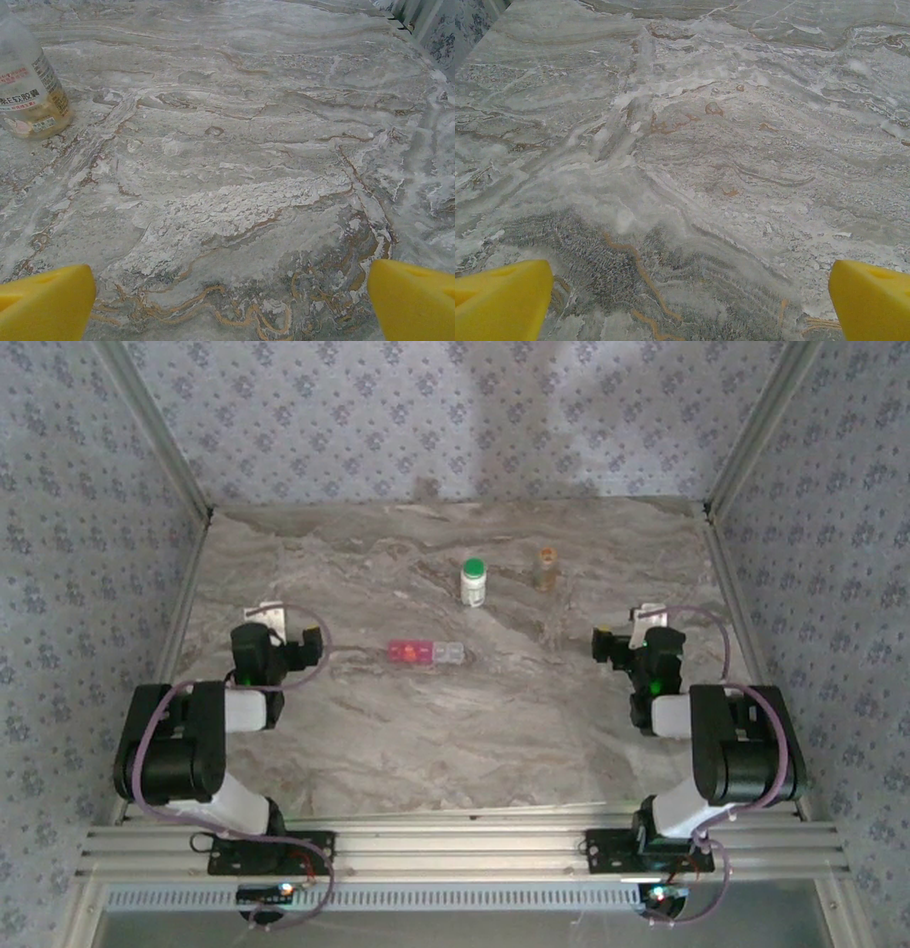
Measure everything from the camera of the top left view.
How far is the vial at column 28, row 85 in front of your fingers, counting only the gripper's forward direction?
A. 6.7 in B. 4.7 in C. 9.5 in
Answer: B. 4.7 in
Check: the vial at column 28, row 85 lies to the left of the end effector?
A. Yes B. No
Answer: A. Yes
